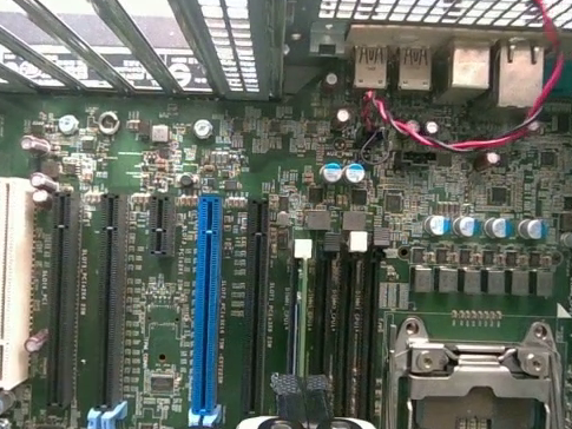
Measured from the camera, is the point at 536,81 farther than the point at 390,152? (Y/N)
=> N
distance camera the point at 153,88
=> 19.7 centimetres
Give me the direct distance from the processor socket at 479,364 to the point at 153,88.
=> 18.2 centimetres
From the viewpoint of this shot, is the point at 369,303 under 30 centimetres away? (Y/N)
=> Y
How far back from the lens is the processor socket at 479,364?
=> 19.9 centimetres
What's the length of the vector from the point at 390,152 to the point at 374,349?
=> 8.6 centimetres
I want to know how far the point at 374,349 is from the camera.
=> 20.1 centimetres
